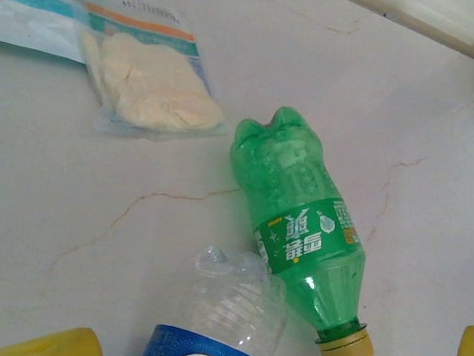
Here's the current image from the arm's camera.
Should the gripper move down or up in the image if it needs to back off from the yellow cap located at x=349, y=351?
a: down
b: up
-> b: up
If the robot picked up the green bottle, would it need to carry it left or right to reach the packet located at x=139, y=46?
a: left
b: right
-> a: left
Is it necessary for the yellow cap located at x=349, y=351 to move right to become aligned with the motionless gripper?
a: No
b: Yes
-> a: No
